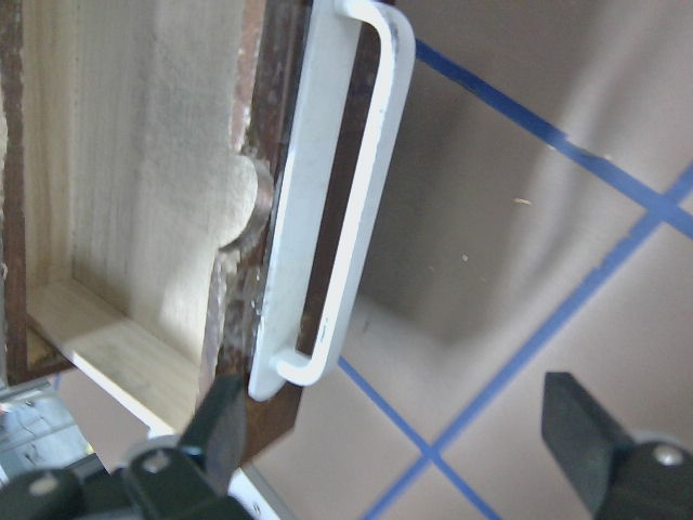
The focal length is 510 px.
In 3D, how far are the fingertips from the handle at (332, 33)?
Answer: About 4.8 inches.
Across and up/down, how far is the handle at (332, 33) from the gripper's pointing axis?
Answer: 0.8 inches to the left and 4.4 inches up.
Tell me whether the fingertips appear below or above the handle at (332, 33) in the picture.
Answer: Below.
